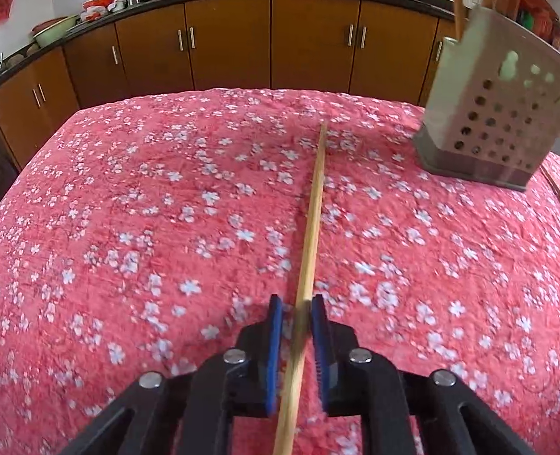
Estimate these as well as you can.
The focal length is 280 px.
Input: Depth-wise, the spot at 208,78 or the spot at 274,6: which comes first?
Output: the spot at 274,6
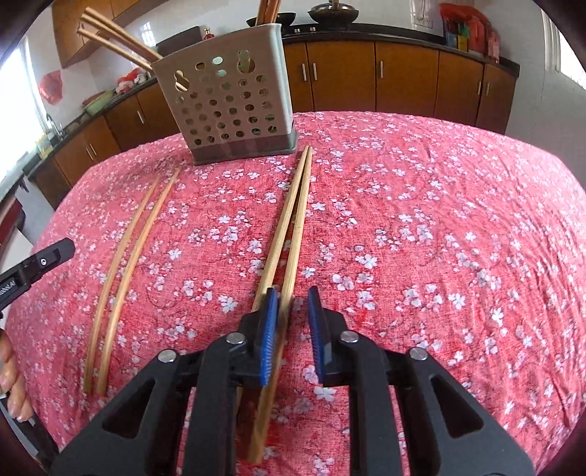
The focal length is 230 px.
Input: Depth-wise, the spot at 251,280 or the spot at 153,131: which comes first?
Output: the spot at 251,280
